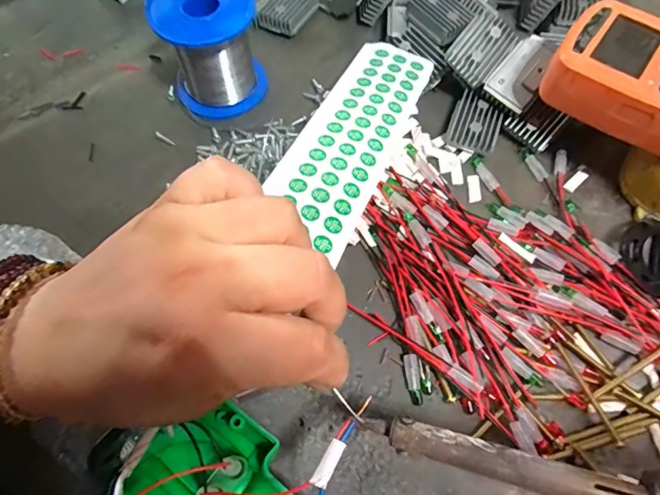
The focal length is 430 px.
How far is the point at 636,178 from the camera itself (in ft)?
0.90

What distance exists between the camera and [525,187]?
11.53 inches

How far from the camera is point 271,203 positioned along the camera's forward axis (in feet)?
0.51

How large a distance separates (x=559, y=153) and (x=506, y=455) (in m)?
0.22

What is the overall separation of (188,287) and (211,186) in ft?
0.14

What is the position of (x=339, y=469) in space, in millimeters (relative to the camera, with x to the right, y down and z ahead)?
(5, 112, 217)

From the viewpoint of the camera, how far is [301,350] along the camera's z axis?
0.469 feet

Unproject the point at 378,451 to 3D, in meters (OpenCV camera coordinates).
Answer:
(0.025, 0.105, 0.221)

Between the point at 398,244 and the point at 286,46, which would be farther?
the point at 286,46

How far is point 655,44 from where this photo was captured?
0.25 metres

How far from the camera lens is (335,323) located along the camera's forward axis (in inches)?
6.60

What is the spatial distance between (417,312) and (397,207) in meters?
0.07

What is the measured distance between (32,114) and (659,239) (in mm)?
423

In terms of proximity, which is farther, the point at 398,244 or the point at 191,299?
the point at 398,244

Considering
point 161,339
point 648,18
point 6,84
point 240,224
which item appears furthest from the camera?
point 6,84

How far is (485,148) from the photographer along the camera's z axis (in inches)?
11.76

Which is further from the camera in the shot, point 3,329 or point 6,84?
point 6,84

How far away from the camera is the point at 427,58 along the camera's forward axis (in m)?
0.32

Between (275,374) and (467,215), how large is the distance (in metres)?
0.18

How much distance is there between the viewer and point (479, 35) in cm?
30.1

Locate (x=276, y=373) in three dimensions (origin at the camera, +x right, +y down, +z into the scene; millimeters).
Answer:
(-18, 41, 141)

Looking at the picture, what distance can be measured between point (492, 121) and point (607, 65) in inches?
2.87

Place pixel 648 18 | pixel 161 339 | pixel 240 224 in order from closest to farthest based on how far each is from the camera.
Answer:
pixel 161 339 < pixel 240 224 < pixel 648 18
